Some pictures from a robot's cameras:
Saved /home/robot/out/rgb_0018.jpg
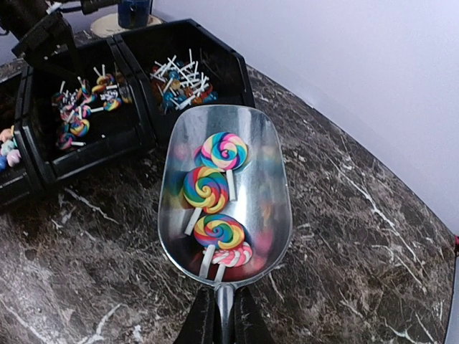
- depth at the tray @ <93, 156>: 21.0 cm.
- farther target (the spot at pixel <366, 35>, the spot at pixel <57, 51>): The spot at pixel <366, 35>.
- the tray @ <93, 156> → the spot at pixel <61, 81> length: 15.9 cm.
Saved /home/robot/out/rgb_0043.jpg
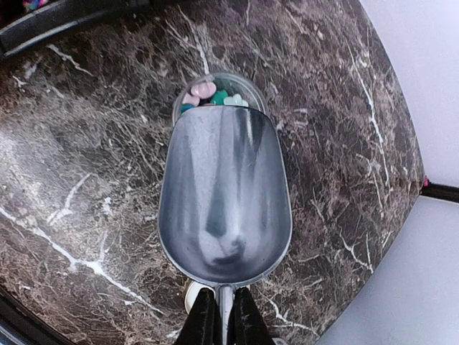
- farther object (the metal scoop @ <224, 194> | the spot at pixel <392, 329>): The spot at pixel <392, 329>.
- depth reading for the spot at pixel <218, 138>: 12.6 cm.
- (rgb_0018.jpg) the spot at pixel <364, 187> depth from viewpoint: 41.3 cm.
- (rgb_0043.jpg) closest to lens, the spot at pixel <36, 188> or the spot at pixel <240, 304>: The spot at pixel <240, 304>.
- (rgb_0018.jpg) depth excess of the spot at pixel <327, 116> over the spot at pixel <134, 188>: 23.5 cm.
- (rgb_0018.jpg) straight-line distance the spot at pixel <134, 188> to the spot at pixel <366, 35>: 50.2 cm.
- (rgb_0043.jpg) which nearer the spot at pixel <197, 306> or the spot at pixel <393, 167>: The spot at pixel <197, 306>.
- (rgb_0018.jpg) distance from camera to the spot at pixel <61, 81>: 27.0 cm.
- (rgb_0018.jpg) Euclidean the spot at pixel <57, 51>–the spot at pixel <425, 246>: 71.3 cm.
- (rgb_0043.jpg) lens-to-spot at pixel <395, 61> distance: 39.3 cm.
